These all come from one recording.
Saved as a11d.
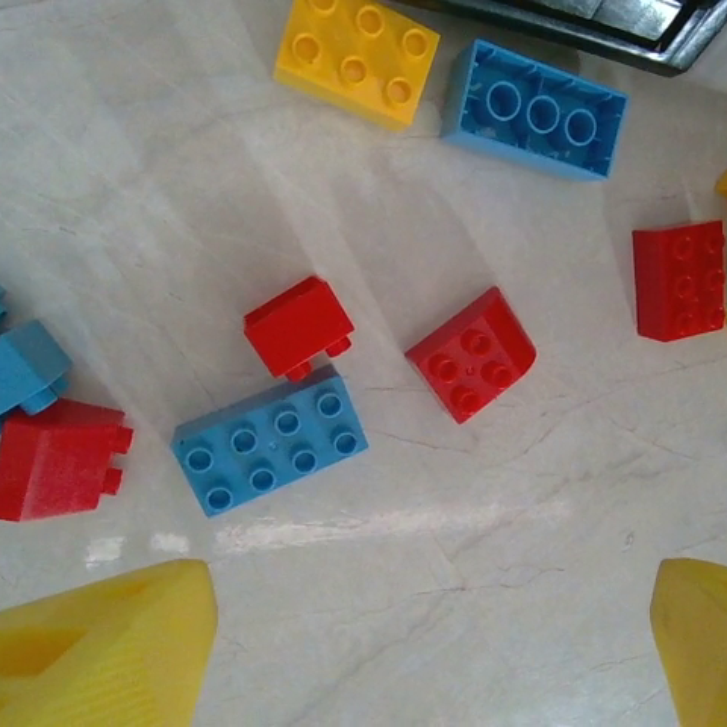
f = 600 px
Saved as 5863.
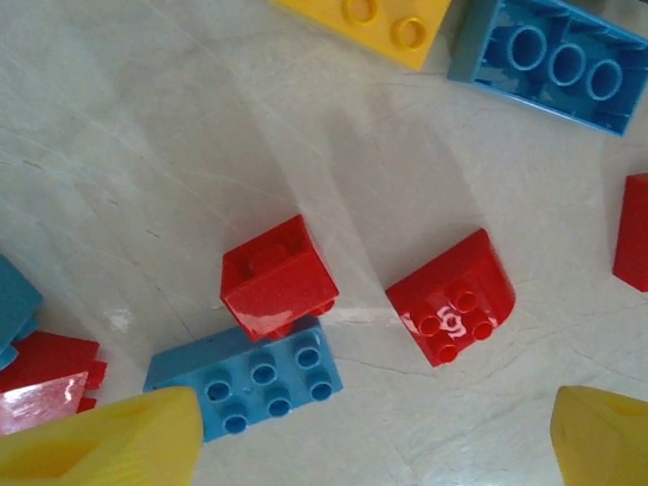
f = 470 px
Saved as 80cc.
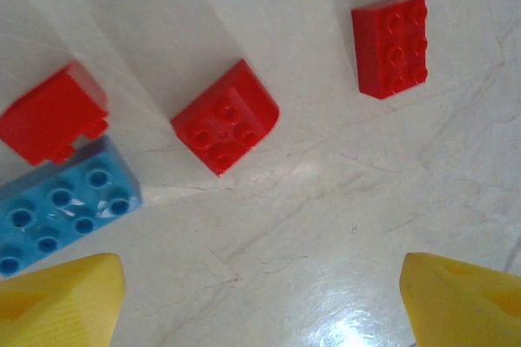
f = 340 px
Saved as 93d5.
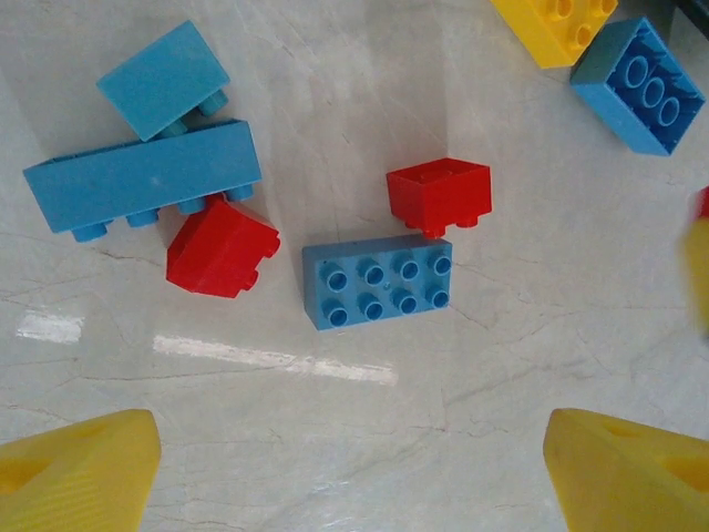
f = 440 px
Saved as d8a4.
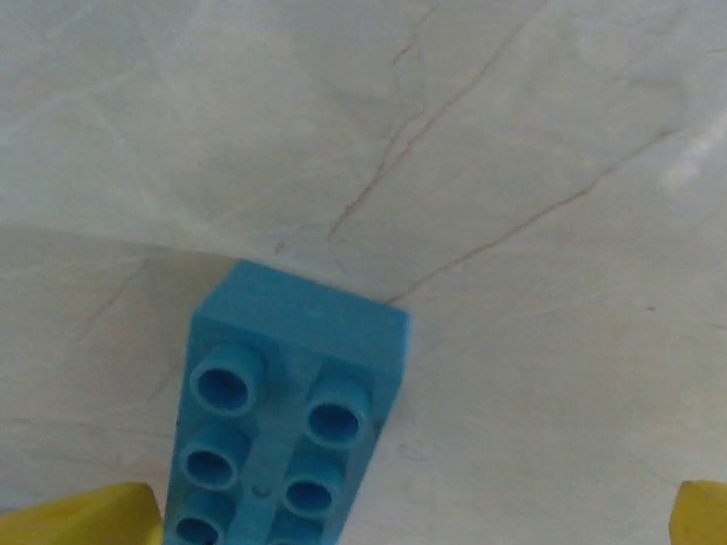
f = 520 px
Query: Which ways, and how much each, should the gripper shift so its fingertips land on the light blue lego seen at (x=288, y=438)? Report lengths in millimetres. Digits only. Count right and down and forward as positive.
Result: -20, -20, -4
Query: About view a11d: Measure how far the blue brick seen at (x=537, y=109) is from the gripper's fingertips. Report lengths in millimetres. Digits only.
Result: 185
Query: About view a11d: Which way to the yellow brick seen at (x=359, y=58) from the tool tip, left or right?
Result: left
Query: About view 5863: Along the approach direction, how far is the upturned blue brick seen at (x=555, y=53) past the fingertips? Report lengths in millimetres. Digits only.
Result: 87
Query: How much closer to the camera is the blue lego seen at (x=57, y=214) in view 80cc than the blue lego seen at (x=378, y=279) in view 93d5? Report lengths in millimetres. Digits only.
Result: 39
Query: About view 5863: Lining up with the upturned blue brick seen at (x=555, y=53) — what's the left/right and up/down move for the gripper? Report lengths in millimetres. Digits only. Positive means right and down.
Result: 57, -60
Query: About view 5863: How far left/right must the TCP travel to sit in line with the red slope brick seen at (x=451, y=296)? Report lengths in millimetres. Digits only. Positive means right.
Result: 29
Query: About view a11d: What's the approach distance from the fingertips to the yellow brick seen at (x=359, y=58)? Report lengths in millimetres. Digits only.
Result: 146
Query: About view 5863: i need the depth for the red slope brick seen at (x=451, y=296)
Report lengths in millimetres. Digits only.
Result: 171
